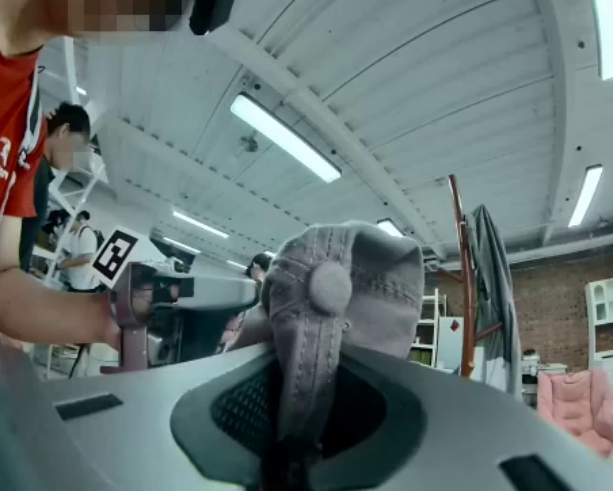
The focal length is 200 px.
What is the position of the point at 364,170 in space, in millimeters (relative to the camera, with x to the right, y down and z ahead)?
(612, -793, 2031)

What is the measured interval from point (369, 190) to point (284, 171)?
111.9 centimetres

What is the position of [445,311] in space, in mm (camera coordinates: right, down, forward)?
(2552, 1246, 3291)

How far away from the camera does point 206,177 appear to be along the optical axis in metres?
2.75

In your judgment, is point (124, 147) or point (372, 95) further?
point (124, 147)

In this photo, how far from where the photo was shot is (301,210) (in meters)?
3.27

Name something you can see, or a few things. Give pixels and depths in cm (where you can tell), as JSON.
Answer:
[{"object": "grey garment", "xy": [492, 276], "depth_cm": 47.4}, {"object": "cap", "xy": [342, 290]}, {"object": "wooden coat rack", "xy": [467, 304], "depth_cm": 49.1}]

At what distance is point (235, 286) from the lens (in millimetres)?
188

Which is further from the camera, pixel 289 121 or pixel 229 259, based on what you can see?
pixel 229 259

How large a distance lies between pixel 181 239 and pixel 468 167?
5373 mm

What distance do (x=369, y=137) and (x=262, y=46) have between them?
1238 millimetres

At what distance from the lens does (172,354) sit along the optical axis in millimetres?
191

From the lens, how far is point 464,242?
0.54 metres

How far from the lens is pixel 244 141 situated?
1.63 m

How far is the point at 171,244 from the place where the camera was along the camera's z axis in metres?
4.36

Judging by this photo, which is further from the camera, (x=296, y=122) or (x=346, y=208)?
(x=346, y=208)

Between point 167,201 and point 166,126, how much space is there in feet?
6.96

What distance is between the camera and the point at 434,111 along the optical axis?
1.35 meters
